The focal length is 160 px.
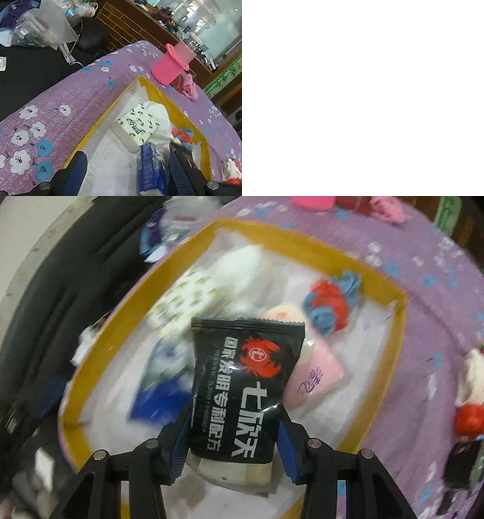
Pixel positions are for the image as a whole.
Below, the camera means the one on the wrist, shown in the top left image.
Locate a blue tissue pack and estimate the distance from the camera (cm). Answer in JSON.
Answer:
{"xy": [150, 173], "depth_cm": 18.6}

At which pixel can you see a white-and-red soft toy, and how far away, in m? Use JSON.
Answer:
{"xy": [232, 168], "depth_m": 0.356}

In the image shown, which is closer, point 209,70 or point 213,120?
point 213,120

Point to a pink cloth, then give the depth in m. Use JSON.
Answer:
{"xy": [189, 86], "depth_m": 0.580}

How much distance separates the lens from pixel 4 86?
49.6cm

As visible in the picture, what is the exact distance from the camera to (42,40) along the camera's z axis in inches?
28.36

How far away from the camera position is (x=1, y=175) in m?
0.108

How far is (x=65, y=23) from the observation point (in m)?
0.779

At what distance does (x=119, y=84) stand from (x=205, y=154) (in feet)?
0.790

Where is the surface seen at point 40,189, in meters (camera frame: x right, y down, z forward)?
(-0.042, 0.046, 0.068)

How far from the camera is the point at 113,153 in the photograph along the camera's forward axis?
0.208 metres

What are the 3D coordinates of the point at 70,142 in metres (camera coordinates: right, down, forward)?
(-0.060, 0.051, 0.182)

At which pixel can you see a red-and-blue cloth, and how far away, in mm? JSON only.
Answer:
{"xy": [184, 135], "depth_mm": 307}

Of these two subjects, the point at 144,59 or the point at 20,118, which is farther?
the point at 144,59

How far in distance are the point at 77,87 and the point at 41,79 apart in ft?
1.538

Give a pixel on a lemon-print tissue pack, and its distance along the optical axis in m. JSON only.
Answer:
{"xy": [139, 126], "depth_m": 0.245}

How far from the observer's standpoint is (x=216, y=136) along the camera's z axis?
1.671 ft

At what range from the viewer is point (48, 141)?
0.164 metres

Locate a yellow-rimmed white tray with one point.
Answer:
(97, 126)

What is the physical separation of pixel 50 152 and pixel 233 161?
0.512 m

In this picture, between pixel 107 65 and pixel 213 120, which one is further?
pixel 213 120

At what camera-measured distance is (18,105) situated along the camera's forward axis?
1.627ft

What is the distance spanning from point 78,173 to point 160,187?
124 mm
